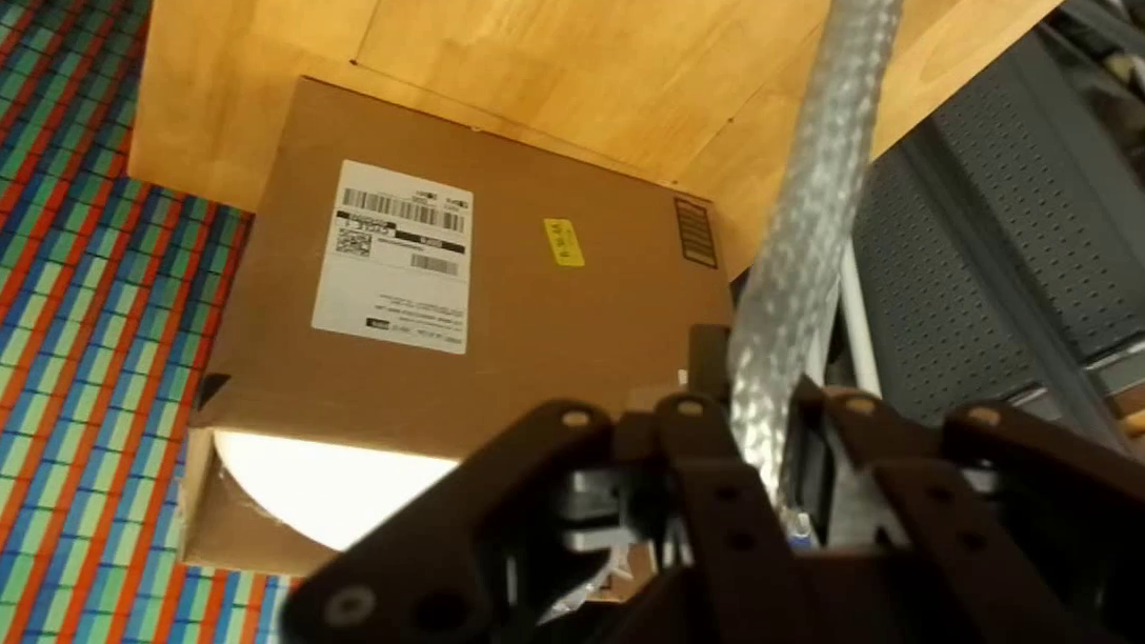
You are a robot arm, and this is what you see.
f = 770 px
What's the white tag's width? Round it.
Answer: 4 in
